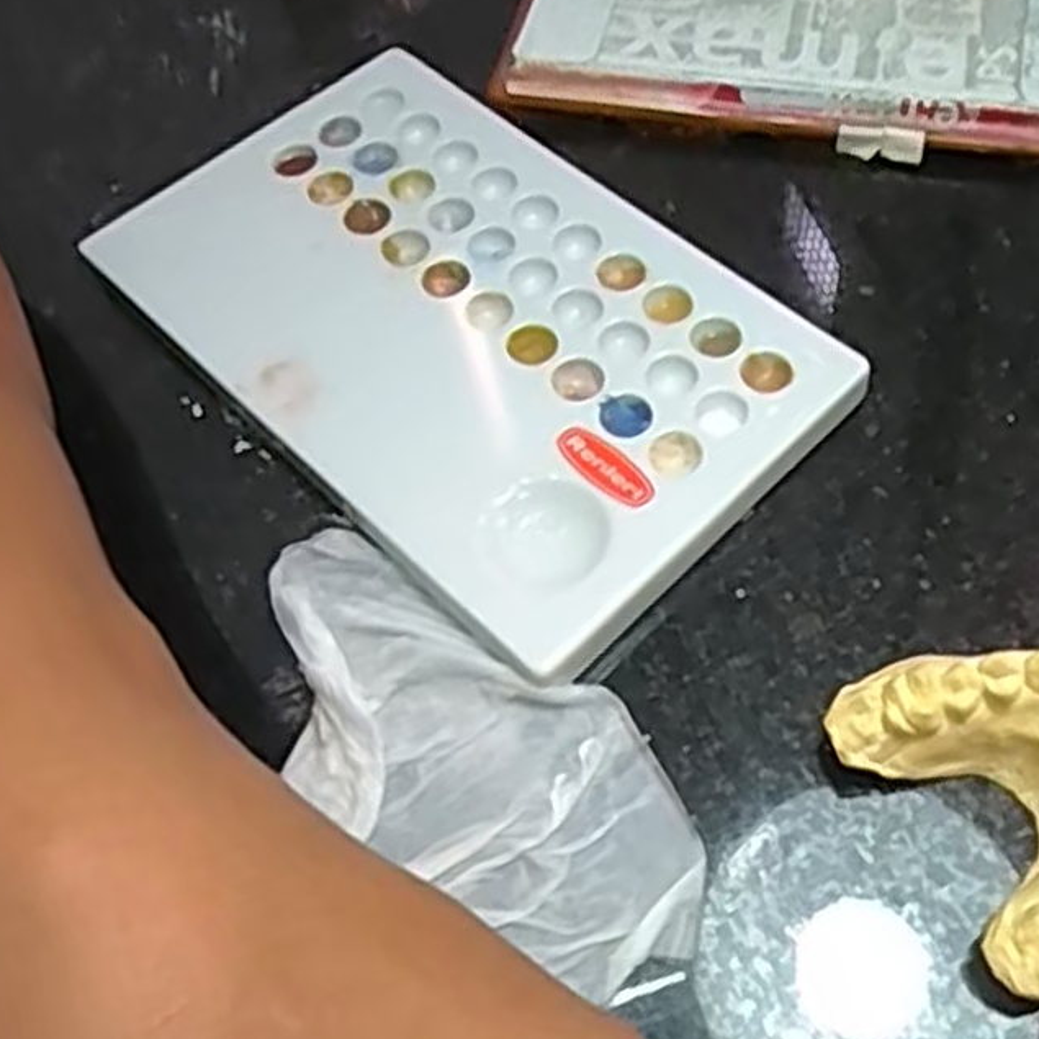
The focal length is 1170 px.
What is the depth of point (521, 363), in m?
0.246
